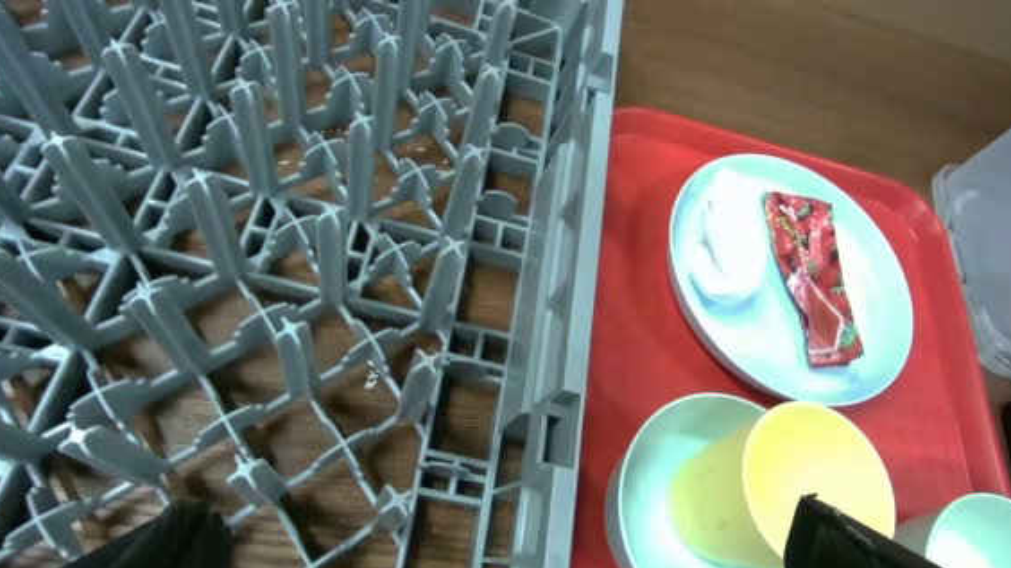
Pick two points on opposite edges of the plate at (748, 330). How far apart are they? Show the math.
Actual size ≈ 18.4 cm
Edge pixels: (687, 181), (890, 384)
Size in pixels = √((890 − 687)² + (384 − 181)²) = 287 px
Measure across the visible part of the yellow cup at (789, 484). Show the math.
Actual size ≈ 10.1 cm
Edge pixels: (673, 518), (879, 458)
Size in pixels = √((879 − 673)² + (518 − 458)²) = 215 px
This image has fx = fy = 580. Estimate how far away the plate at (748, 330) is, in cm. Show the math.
Distance from the camera = focal length × actual size / size in pixels = 580 × 18.4 / 287 = 37.2 cm
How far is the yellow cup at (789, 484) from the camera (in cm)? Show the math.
Distance from the camera = focal length × actual size / size in pixels = 580 × 10.1 / 215 = 27.2 cm
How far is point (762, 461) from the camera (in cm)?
24.6
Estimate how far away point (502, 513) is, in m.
0.29
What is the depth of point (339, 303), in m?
0.30
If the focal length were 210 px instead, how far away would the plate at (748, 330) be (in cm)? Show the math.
Distance from the camera = focal length × actual size / size in pixels = 210 × 18.4 / 287 = 13.5 cm
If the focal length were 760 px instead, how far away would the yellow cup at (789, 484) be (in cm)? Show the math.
Distance from the camera = focal length × actual size / size in pixels = 760 × 10.1 / 215 = 35.7 cm
